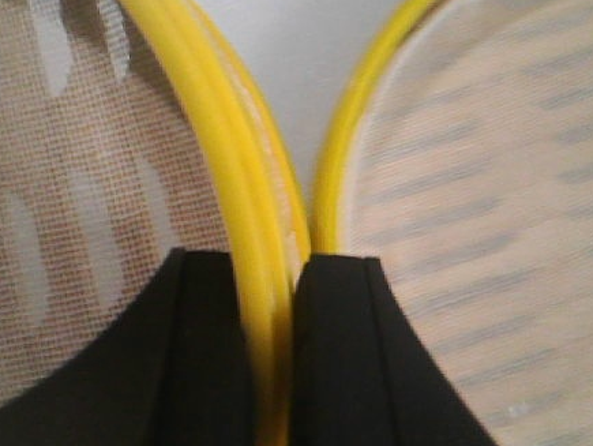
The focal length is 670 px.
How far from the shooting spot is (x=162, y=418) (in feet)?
0.259

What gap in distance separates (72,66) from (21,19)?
0.055 feet

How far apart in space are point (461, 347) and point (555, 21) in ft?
0.406

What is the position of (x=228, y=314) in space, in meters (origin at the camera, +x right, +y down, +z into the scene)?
(-0.010, 0.013, 0.099)

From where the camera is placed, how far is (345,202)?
216mm

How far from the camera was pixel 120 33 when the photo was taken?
149 mm

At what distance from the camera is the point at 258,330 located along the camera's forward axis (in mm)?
100

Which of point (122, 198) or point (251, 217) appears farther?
point (122, 198)

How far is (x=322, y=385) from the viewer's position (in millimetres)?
85

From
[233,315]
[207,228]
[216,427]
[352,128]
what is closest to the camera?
[216,427]

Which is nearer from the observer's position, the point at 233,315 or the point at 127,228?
the point at 233,315

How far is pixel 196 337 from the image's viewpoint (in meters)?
0.093

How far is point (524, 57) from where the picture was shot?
9.66 inches

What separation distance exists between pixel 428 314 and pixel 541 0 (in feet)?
0.400

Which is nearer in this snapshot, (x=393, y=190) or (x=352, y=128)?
(x=352, y=128)

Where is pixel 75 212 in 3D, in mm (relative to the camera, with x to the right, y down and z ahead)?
(-52, -3, 158)

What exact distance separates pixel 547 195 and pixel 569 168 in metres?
0.013

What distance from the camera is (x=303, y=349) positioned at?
0.095 metres

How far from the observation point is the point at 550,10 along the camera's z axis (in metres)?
0.246

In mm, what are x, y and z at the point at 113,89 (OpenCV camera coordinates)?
(-43, -31, 154)

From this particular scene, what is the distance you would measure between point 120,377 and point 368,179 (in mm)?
166

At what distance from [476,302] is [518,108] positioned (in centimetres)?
7.2

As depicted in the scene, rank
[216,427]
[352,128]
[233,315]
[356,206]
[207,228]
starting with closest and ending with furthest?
1. [216,427]
2. [233,315]
3. [207,228]
4. [352,128]
5. [356,206]
